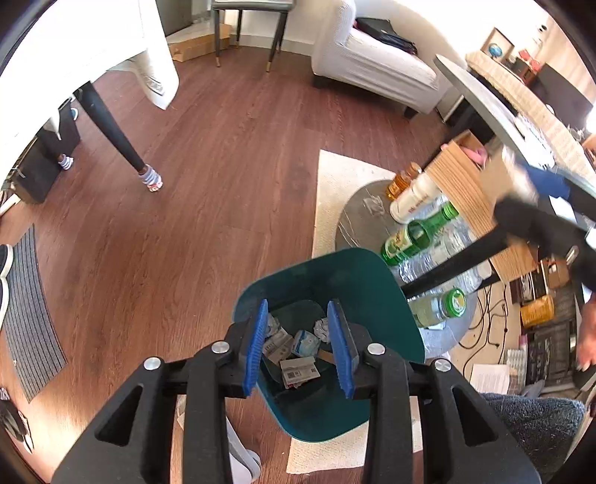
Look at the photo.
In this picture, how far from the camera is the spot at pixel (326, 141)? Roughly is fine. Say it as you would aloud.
Eight hundred six millimetres.
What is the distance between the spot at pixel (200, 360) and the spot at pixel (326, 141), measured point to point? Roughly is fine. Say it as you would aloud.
Eight hundred seventy-four millimetres.
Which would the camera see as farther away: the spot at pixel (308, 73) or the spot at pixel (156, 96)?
The spot at pixel (308, 73).
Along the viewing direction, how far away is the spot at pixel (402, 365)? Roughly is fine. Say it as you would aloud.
Sixty-five millimetres.
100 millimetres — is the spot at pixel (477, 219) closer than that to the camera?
Nope.
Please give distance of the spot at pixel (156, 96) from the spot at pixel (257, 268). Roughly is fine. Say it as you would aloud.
Four hundred sixty-eight millimetres.
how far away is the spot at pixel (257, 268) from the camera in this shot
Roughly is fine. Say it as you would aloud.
Five hundred sixty-six millimetres.
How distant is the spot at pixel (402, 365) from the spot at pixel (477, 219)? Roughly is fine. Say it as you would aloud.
Three hundred thirty-nine millimetres.
